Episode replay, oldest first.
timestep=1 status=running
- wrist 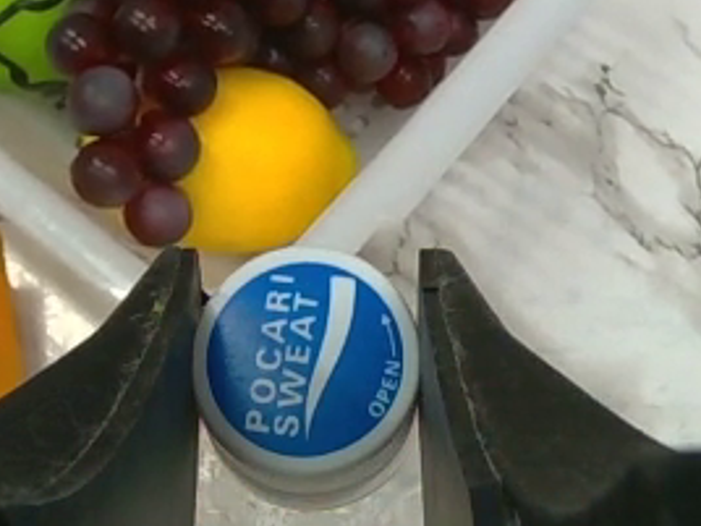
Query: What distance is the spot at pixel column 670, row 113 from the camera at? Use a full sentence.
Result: Looking through the camera, the spot at pixel column 670, row 113 is about 15.9 inches away.
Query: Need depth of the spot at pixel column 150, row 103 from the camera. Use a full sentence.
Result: Seen from the camera, the spot at pixel column 150, row 103 lies at a depth of 12.1 inches.
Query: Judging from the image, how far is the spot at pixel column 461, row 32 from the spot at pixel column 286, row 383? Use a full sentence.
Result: The distance of the spot at pixel column 461, row 32 from the spot at pixel column 286, row 383 is about 10.5 inches.
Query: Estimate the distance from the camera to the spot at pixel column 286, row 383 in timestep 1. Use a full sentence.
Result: The spot at pixel column 286, row 383 in timestep 1 lies at roughly 4.8 inches from the camera.
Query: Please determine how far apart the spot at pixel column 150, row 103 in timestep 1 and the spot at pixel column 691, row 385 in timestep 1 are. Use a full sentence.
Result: From the spot at pixel column 150, row 103 in timestep 1 to the spot at pixel column 691, row 385 in timestep 1 it is 8.4 inches.
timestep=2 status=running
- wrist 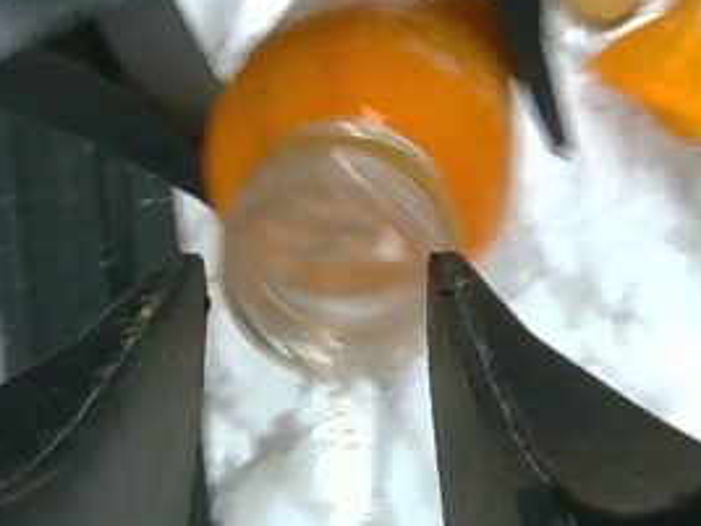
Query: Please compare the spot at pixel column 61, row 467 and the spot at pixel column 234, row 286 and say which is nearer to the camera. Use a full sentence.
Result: The spot at pixel column 61, row 467 and the spot at pixel column 234, row 286 differ in depth, and the closer of them is the spot at pixel column 61, row 467.
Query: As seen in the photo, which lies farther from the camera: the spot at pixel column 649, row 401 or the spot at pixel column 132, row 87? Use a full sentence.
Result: Between the spot at pixel column 649, row 401 and the spot at pixel column 132, row 87, the greater distance from the camera belongs to the spot at pixel column 649, row 401.
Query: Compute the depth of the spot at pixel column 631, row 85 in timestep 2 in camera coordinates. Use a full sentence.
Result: The distance between the camera and the spot at pixel column 631, row 85 in timestep 2 comes out to 15.1 inches.
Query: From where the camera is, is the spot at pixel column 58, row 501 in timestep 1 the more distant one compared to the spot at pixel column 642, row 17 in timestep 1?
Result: no
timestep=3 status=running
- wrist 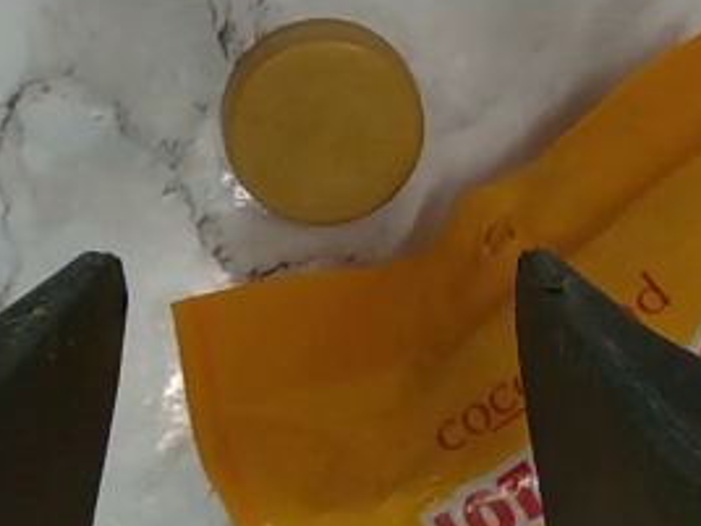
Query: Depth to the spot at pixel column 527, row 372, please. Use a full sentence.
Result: The scene depth at the spot at pixel column 527, row 372 is 5.5 inches.
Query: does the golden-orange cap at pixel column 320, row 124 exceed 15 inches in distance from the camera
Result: no
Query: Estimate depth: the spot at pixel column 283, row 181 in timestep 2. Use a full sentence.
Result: The distance from the camera to the spot at pixel column 283, row 181 in timestep 2 is 6.9 inches.
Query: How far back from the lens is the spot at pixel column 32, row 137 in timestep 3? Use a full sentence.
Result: Along the camera's viewing axis, the spot at pixel column 32, row 137 in timestep 3 is 8.1 inches out.
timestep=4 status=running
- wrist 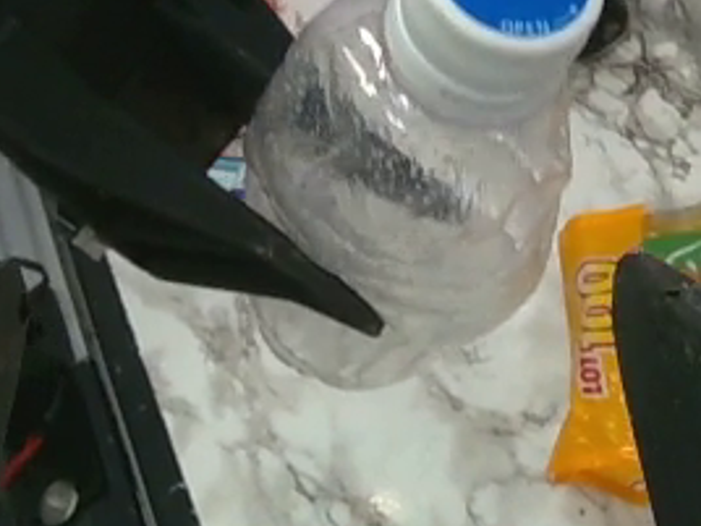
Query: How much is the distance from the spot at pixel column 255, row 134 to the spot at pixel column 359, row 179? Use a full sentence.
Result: Going straight from the spot at pixel column 255, row 134 to the spot at pixel column 359, row 179 covers 1.5 inches.
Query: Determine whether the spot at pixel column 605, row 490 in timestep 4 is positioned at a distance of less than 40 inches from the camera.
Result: yes
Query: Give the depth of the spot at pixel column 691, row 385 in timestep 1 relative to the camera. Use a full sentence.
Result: The camera sees the spot at pixel column 691, row 385 in timestep 1 at a depth of 14.6 inches.
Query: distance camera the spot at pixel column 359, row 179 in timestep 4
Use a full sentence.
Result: From where the picture was taken, the spot at pixel column 359, row 179 in timestep 4 is about 8.6 inches away.
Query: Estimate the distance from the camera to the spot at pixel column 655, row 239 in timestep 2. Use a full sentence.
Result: Along the camera's viewing axis, the spot at pixel column 655, row 239 in timestep 2 is 17.1 inches out.
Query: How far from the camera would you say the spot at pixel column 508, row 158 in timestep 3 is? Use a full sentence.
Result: The scene depth at the spot at pixel column 508, row 158 in timestep 3 is 8.4 inches.
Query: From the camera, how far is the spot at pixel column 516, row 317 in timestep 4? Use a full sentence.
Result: The z-distance from the camera to the spot at pixel column 516, row 317 in timestep 4 is 23.3 inches.
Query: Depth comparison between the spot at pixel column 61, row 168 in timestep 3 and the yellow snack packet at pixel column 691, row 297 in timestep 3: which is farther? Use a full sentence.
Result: In terms of distance to the camera, between the spot at pixel column 61, row 168 in timestep 3 and the yellow snack packet at pixel column 691, row 297 in timestep 3 the larger belongs to the spot at pixel column 61, row 168 in timestep 3.
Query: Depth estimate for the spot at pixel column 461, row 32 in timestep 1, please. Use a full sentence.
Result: The z-distance from the camera to the spot at pixel column 461, row 32 in timestep 1 is 14.4 inches.
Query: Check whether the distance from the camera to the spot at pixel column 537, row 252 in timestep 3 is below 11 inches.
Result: yes
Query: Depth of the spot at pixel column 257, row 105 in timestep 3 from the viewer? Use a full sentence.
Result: From the lens, the spot at pixel column 257, row 105 in timestep 3 is about 7.7 inches away.
